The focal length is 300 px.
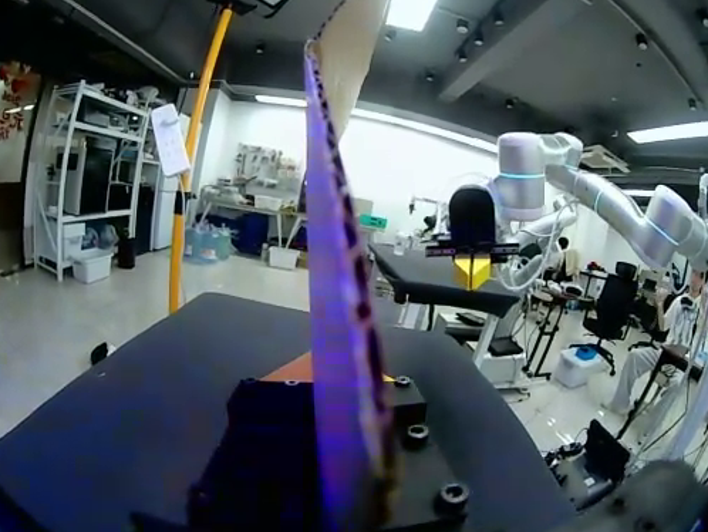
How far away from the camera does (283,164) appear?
445.7 centimetres

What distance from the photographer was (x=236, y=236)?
428.0 cm

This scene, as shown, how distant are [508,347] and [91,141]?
164.05 inches

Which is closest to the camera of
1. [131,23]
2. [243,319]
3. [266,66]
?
[243,319]

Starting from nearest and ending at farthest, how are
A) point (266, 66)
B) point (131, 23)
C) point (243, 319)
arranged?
1. point (243, 319)
2. point (131, 23)
3. point (266, 66)

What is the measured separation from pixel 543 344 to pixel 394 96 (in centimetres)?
399.2

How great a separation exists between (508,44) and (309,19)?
2.469m

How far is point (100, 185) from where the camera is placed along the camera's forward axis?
6.821 feet

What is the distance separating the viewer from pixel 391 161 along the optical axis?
14.802 ft

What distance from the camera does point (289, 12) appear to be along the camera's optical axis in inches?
106.67

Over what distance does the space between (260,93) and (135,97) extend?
226.5 cm

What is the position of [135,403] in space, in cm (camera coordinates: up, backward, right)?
(-18.8, -28.5, -27.6)

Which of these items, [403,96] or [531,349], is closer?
[531,349]

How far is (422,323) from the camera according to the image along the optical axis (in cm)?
149.2

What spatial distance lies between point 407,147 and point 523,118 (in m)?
2.266

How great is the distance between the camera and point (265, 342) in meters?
0.557

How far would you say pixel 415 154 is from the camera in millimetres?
4521

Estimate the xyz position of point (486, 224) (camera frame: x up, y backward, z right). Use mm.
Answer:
(56, -390, 187)

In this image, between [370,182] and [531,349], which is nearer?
[531,349]

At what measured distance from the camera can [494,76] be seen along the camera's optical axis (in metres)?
3.399

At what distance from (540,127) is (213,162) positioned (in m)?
5.736

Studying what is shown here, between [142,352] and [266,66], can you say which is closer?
[142,352]

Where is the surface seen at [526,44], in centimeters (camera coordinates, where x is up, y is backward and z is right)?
(206.9, -195.7, 175.7)
